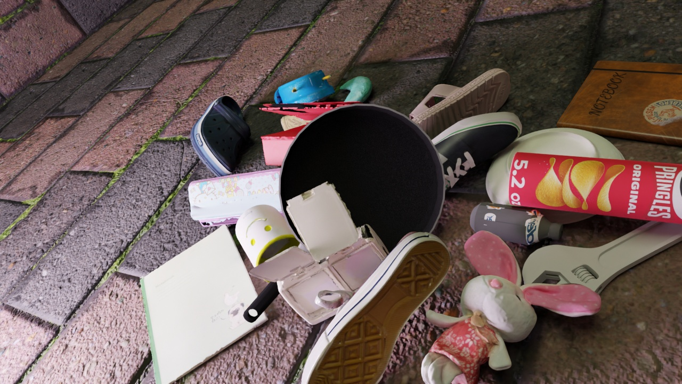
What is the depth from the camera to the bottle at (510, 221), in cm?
62.5
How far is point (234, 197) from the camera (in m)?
0.822
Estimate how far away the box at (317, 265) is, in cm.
59.6
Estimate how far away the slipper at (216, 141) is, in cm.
104.7
